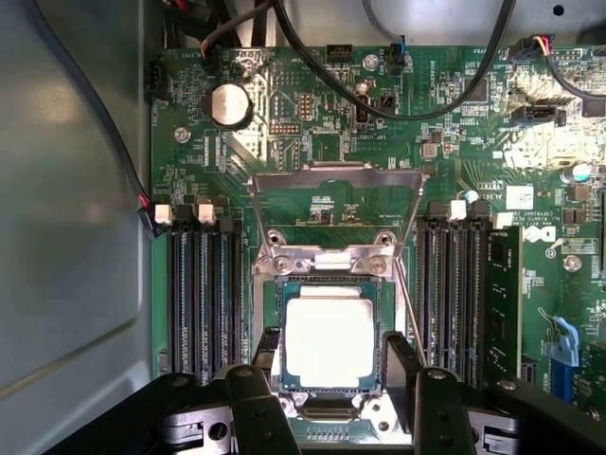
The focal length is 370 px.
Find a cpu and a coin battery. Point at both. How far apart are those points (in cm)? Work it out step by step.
Cpu: pixel (329, 341), depth ≈ 18.0 cm
Coin battery: pixel (229, 102), depth ≈ 18.2 cm
Gap across the image ≈ 12.6 cm
Depth gap = 18.2 - 18.0 = 0.2 cm
Straight-line distance = √(gap across the image² + depth gap²) = √(12.6² + 0.2²) = 12.6 cm
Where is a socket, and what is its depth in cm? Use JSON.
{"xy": [328, 262], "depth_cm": 18.1}
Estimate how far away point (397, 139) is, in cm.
18.5
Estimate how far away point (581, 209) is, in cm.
18.2
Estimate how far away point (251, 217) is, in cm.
18.8
